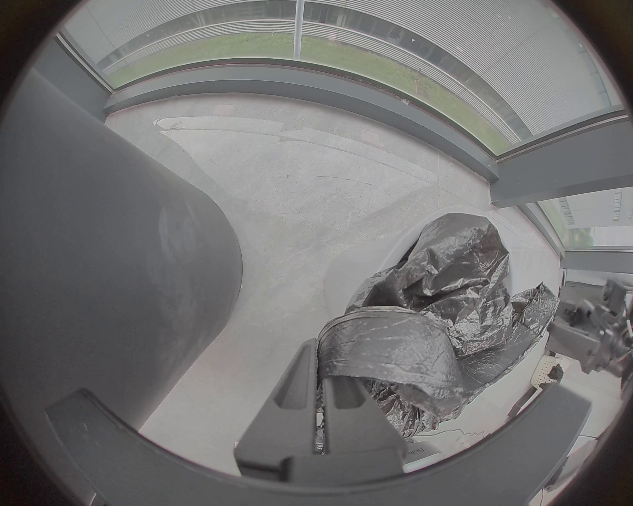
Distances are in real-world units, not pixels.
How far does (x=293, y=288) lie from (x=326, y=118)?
1.260 ft

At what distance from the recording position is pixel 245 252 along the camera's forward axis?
1.040 ft

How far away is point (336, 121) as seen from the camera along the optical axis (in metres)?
0.327

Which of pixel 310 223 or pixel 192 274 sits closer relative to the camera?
pixel 192 274

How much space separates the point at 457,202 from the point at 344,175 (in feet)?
1.106

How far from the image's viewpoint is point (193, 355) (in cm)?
14.1

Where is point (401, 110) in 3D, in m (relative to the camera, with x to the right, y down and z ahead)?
(0.201, -0.339, 0.299)

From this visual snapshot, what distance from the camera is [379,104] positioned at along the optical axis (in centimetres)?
29.2

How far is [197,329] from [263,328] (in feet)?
0.680

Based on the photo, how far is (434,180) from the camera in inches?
14.33

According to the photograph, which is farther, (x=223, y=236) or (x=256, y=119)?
(x=256, y=119)

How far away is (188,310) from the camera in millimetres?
120

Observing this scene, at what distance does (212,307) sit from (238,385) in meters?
0.319

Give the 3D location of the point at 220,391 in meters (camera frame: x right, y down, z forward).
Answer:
(-0.246, 0.353, 0.323)

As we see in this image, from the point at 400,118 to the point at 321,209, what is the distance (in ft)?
0.980

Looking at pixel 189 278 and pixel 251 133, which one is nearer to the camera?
pixel 189 278

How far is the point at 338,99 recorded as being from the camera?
0.983 feet

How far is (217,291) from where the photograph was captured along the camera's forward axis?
177 mm

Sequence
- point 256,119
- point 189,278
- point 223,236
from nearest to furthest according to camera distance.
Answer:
point 189,278 < point 223,236 < point 256,119

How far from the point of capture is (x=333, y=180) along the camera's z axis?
333 millimetres

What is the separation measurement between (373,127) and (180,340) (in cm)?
50.6

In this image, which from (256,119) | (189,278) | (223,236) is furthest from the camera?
(256,119)

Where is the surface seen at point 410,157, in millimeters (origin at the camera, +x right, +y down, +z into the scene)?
(233, -239, 353)
